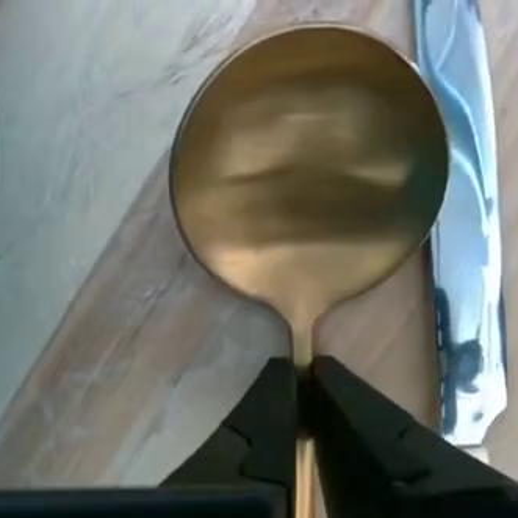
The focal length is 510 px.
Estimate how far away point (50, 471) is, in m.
0.099
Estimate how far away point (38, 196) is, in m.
0.093
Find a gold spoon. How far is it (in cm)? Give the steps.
Pixel: (312, 149)
Opposite edges: (215, 274), (403, 58)
Span in pixels = sqrt((403 - 215)**2 + (274 - 58)**2) = 286 px
Real span ~ 5.2 cm
Distance = focal length * real span / span in pixels = 510 * 5.2 / 286 = 9.3 cm
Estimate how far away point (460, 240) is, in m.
0.100
